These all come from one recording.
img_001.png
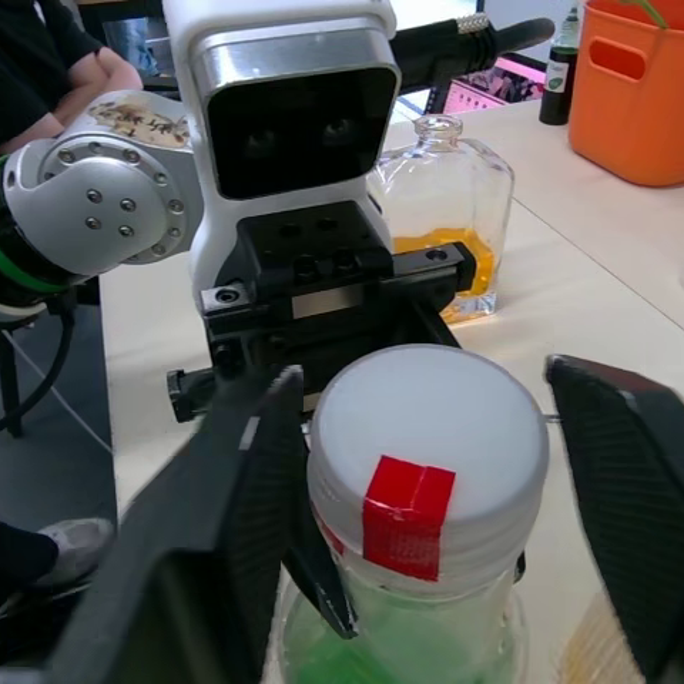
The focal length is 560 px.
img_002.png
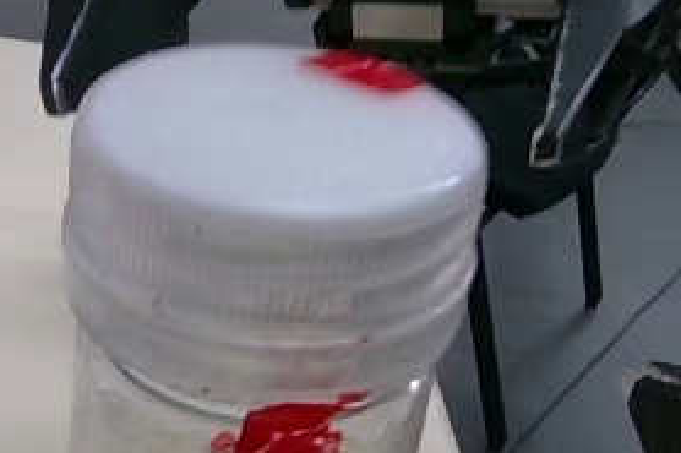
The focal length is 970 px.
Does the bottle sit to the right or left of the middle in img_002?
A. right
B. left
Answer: B
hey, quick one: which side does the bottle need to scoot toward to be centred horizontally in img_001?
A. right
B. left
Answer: B
